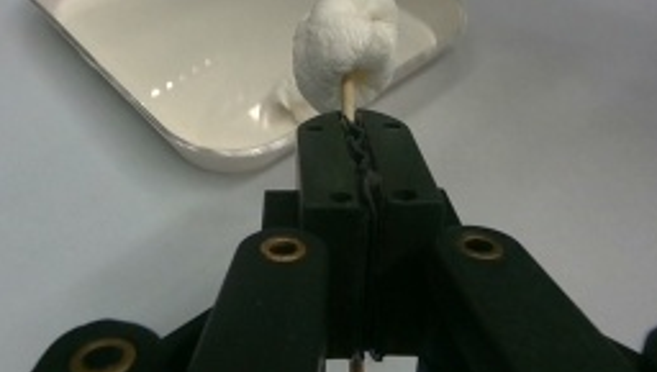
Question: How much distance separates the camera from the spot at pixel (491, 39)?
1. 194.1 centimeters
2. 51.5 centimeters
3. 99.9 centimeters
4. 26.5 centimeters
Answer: 4.

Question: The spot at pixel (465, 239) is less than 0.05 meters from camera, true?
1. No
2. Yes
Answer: 1.

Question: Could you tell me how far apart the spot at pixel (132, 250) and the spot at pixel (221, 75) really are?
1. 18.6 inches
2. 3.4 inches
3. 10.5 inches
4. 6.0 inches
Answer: 2.

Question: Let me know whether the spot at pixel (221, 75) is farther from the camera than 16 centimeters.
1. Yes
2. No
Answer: 1.

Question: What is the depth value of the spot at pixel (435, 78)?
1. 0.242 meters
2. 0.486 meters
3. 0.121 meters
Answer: 1.

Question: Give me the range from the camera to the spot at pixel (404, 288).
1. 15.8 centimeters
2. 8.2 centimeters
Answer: 2.

